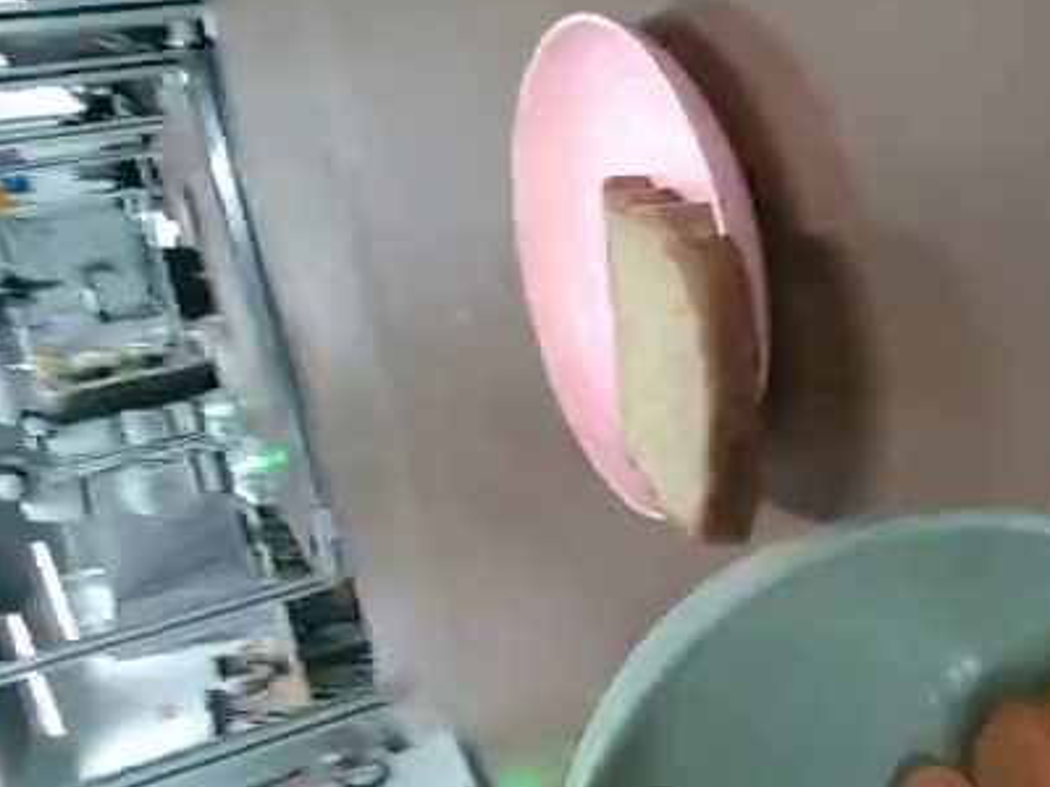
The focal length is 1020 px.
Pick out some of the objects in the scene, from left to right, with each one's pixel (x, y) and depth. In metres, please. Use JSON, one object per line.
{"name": "pink plate", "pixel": [597, 100], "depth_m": 0.403}
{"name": "bread slice", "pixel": [683, 323], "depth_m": 0.308}

